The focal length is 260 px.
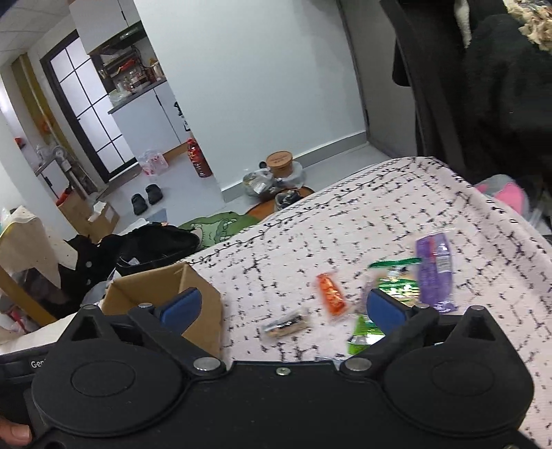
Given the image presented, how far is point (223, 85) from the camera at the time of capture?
1109mm

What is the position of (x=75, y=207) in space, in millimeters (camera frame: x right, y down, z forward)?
(-1571, -152, 1472)

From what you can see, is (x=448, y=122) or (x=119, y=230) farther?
(x=119, y=230)

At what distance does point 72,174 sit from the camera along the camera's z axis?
7.111ft

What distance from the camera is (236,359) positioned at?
292 millimetres

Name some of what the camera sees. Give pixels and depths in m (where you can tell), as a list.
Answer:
- orange packet (331, 293): 0.293 m
- box (203, 311)
- purple packet (433, 276): 0.245 m
- small dark packet (284, 324): 0.286 m

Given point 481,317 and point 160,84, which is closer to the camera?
point 481,317

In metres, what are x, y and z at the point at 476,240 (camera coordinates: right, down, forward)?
(0.255, 0.018, 0.269)

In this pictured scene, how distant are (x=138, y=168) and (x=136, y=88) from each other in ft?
3.156

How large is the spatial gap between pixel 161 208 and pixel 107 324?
1.795m

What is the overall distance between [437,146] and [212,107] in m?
1.098

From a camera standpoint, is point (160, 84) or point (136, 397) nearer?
point (136, 397)

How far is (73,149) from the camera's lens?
221.5cm

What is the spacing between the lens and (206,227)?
133.7 centimetres

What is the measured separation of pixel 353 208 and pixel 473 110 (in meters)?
0.255

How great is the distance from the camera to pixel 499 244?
238 millimetres

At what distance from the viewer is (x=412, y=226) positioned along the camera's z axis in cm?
33.7

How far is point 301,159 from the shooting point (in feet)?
4.711
